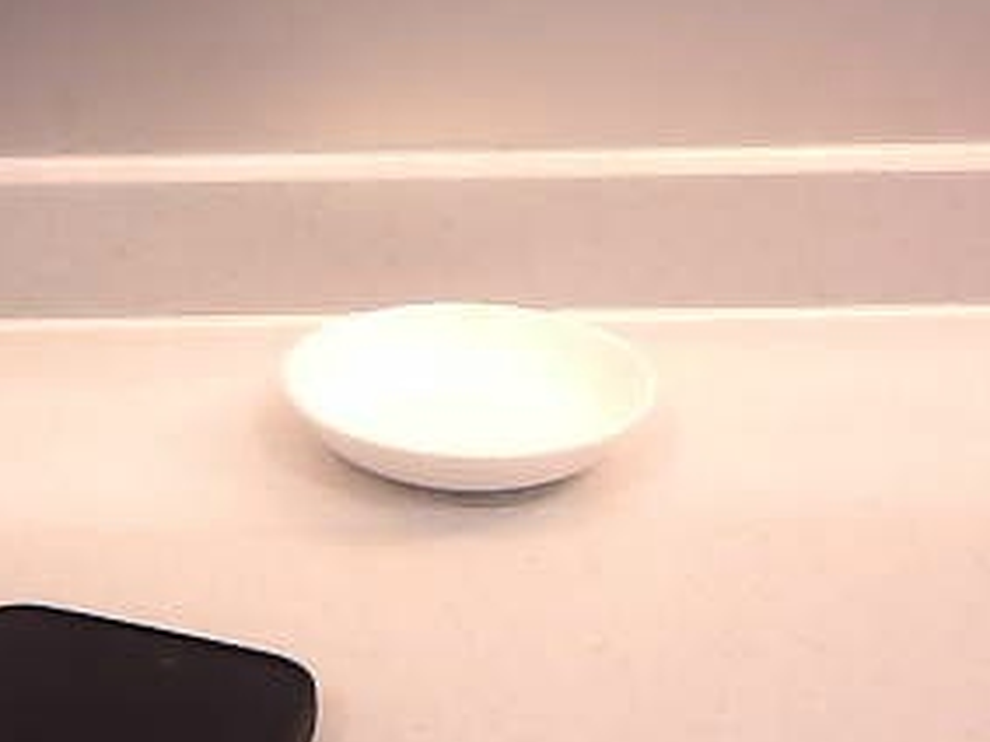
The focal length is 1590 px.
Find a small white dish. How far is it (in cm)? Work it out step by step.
Location: (432, 393)
Edge pixels: (283, 386), (650, 408)
Apparent span = sqrt((650 - 283)^2 + (408 - 386)^2) = 368 px
Real span: about 10.0 cm
Distance = focal length * real span / apparent span = 1590 * 10.0 / 368 = 43.2 cm
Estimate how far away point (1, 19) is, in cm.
50.7
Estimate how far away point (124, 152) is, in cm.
52.6
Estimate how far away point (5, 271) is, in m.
0.522
